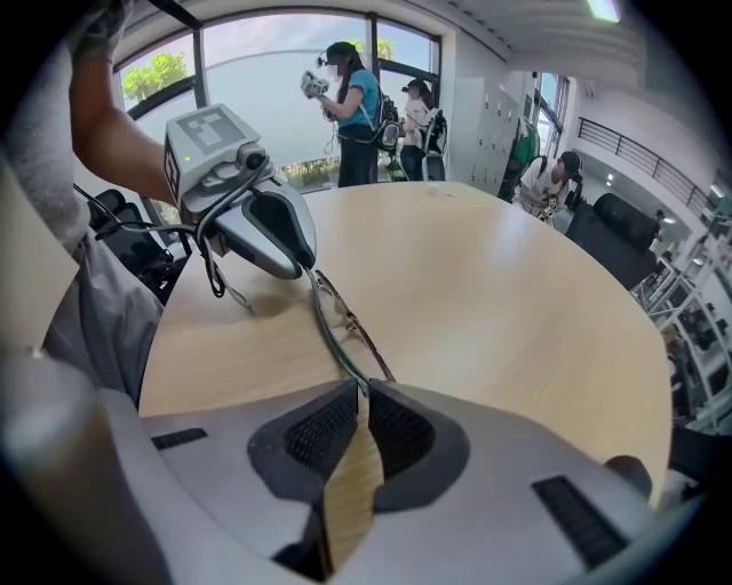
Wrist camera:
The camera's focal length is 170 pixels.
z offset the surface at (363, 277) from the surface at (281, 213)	5.5 centimetres
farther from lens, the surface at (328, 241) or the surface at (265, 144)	The surface at (265, 144)
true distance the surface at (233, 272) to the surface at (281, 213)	14.9 centimetres
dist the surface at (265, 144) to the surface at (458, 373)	227.8 centimetres
